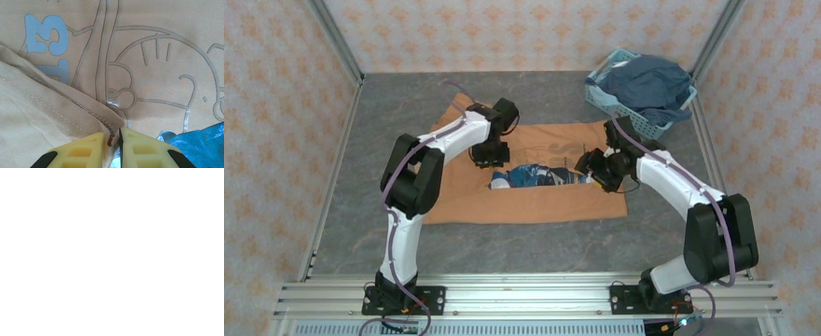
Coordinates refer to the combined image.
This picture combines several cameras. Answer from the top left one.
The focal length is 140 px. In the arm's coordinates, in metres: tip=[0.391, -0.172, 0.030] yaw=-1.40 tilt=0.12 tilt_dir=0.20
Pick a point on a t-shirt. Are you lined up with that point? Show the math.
T-shirt: pixel (52, 105)
Going straight down, the gripper lands at: (112, 135)
Error right in the picture ≈ -0.040 m
Error up in the picture ≈ 0.020 m
Picture right, in the arm's axes = (cos(yaw), sin(yaw)) = (cos(-1.40), sin(-1.40)) = (0.170, -0.985)
Picture up, in the arm's axes = (-sin(yaw), cos(yaw)) = (0.985, 0.170)
Move = error right × picture right + error up × picture up = -0.040 × (0.170, -0.985) + 0.020 × (0.985, 0.170) = (0.013, 0.043) m
Target = tip + move = (0.391, -0.172) + (0.013, 0.043) = (0.404, -0.129) m
Distance to move = √(0.013² + 0.043²) = 0.045 m
Lined up (within 0.02 m)? 0.045 ≥ 0.02, so no
